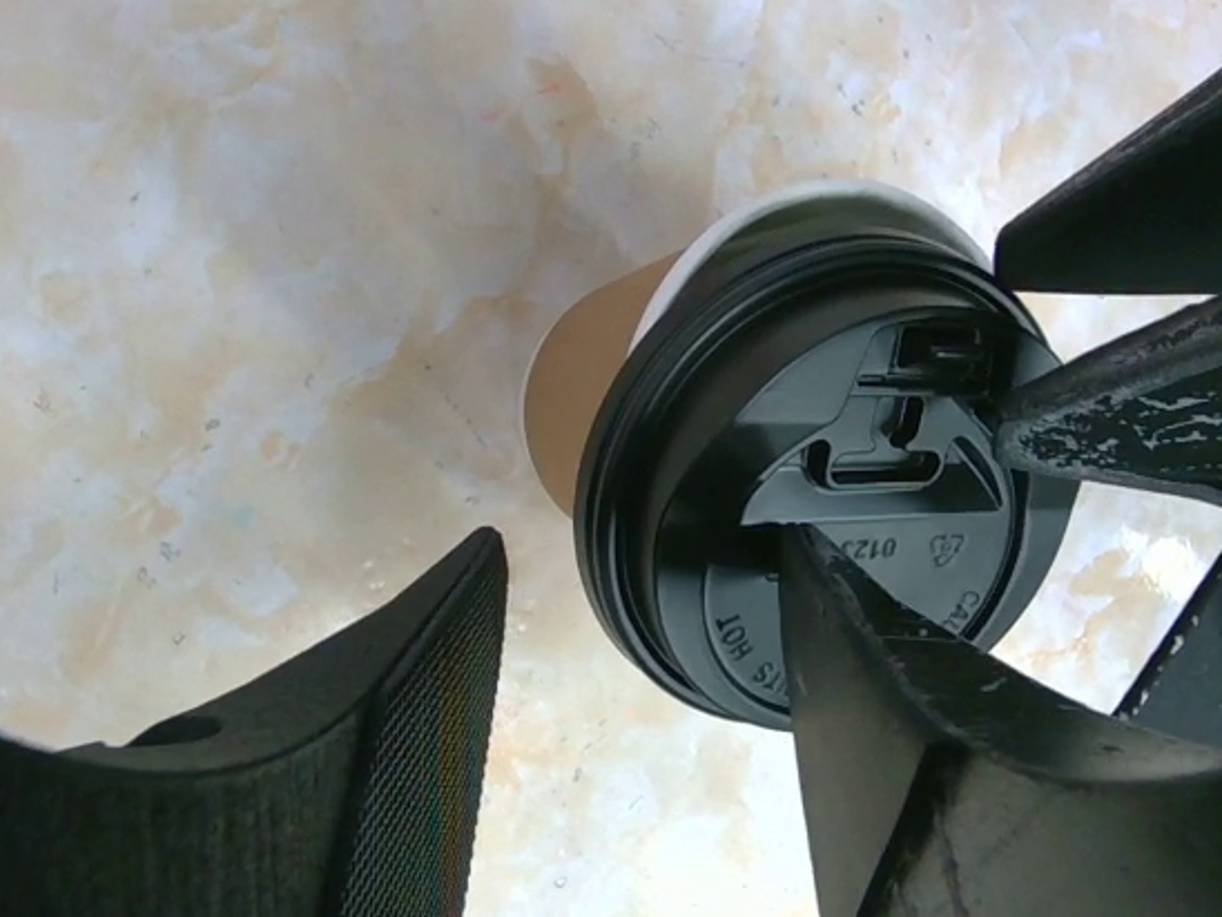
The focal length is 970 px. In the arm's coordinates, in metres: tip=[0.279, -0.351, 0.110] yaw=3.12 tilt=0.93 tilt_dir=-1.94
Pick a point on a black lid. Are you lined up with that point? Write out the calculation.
Black lid: pixel (832, 351)
Where the gripper would land if lowered vertically: (642, 549)
Error right in the image ≈ 0.019 m
Error up in the image ≈ 0.029 m
Image right, in the arm's axes = (cos(yaw), sin(yaw)) = (cos(3.12), sin(3.12)) = (-1.000, 0.022)
Image up, in the arm's axes = (-sin(yaw), cos(yaw)) = (-0.022, -1.000)
Move = error right * image right + error up * image up = 0.019 * (-1.000, 0.022) + 0.029 * (-0.022, -1.000) = (-0.020, -0.029) m
Goal = tip + move = (0.279, -0.351) + (-0.020, -0.029) = (0.259, -0.380) m
Distance to move = sqrt((-0.020)^2 + (-0.029)^2) = 0.035 m
Lined up (within 0.02 m)? 0.035 >= 0.02, so no
